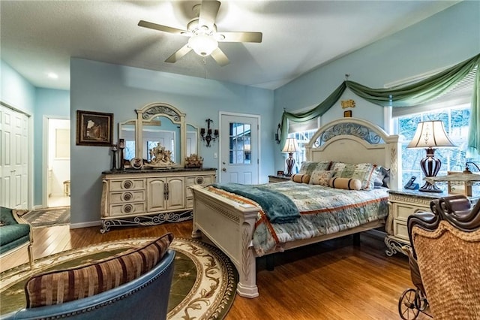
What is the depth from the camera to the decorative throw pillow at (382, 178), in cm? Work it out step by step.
Edges: (381, 166), (381, 187)
True size across the view ≈ 28.4 cm
Size in pixels = 187 - 166 = 21 px
Focal length ≈ 230 px
Depth = focal length × true size / size in pixels = 230 × 28.4 / 21 = 311.0 cm
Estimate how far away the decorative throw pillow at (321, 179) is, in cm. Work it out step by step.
Edges: (309, 177), (332, 177)
True size across the view ≈ 32.9 cm
Size in pixels = 332 - 309 = 23 px
Depth = focal length × true size / size in pixels = 230 × 32.9 / 23 = 329.0 cm
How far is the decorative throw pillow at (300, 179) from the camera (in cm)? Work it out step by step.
Edges: (291, 177), (309, 179)
True size across the view ≈ 30.0 cm
Size in pixels = √((309 - 291)² + (179 - 177)²) = 18 px
Depth = focal length × true size / size in pixels = 230 × 30.0 / 18 = 383.3 cm
